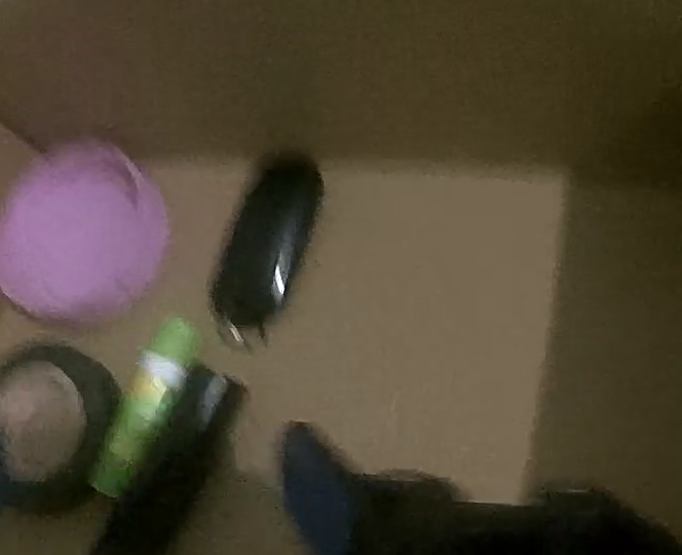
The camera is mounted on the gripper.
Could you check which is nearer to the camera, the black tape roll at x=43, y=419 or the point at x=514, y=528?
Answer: the point at x=514, y=528
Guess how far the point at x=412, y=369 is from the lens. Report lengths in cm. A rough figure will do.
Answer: 23 cm
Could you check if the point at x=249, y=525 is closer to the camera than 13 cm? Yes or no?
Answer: no
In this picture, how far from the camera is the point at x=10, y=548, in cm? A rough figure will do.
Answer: 25 cm
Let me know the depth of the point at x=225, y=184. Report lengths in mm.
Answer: 276 mm
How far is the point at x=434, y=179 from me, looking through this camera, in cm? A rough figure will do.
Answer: 25 cm
